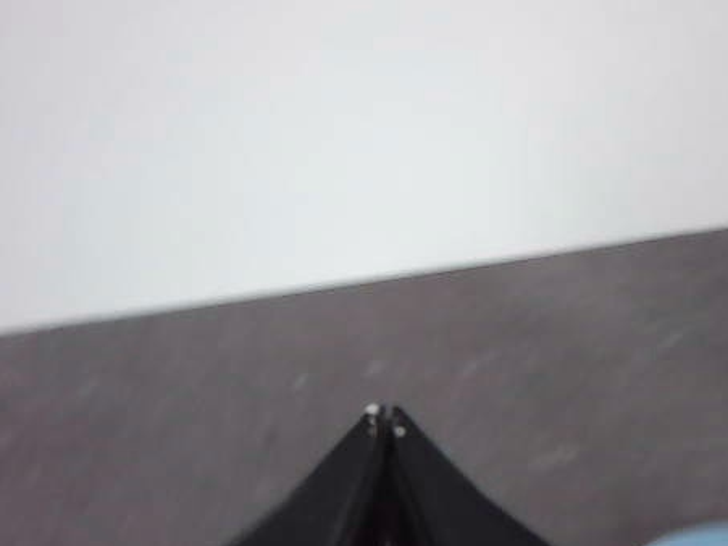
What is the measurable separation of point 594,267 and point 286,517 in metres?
0.779

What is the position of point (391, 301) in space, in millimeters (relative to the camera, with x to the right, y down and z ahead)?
(30, 30, 786)

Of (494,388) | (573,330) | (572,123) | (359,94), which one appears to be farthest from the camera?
(572,123)

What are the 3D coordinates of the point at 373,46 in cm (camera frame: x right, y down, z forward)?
(1.0, -23.0, 74.6)

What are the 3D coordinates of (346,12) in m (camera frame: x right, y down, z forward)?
(-0.017, -0.257, 0.729)

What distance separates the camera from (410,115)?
779 millimetres

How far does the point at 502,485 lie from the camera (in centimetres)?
49.4

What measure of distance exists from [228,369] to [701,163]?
1.958 ft

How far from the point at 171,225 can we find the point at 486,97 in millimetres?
360

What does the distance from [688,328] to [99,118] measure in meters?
0.594

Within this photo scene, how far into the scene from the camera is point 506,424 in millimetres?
560

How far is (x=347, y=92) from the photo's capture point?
0.758 meters

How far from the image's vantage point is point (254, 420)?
598mm

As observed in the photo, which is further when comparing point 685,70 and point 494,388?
point 685,70

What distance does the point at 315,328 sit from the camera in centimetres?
74.4

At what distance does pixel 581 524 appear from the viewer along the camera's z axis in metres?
0.455

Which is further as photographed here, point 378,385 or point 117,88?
point 117,88

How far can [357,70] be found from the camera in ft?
2.467

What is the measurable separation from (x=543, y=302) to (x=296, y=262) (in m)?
0.271

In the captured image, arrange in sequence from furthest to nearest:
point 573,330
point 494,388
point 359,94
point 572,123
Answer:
point 572,123 → point 359,94 → point 573,330 → point 494,388

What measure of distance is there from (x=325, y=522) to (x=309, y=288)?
743mm

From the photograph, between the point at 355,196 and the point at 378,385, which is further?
the point at 355,196

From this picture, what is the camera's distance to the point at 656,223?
881 millimetres
